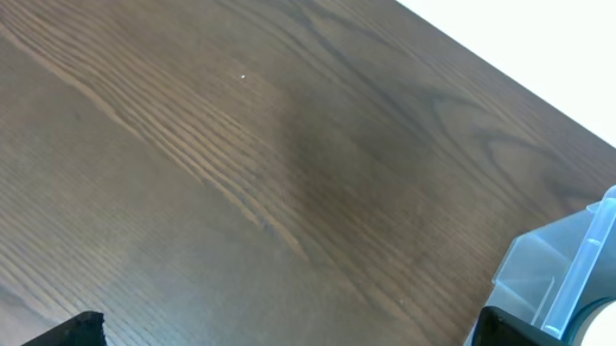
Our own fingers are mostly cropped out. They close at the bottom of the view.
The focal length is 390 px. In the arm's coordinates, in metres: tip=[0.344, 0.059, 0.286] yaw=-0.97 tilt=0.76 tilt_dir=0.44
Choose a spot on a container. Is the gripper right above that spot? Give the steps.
Container: at (583, 260)
Where the gripper would land: (234, 314)
Offset right in the image ≈ 0.255 m
Offset up in the image ≈ 0.041 m
Image right, in the arm's axes = (cos(yaw), sin(yaw)) = (cos(-0.97), sin(-0.97)) = (0.565, -0.825)
Image up, in the arm's axes = (-sin(yaw), cos(yaw)) = (0.825, 0.565)
Move = offset right × image right + offset up × image up = 0.255 × (0.565, -0.825) + 0.041 × (0.825, 0.565) = (0.178, -0.187) m
Target = tip + move = (0.344, 0.059) + (0.178, -0.187) = (0.522, -0.128) m
Length of the move = √(0.178² + (-0.187)²) = 0.258 m
Lined up (within 0.02 m)? 0.258 ≥ 0.02, so no
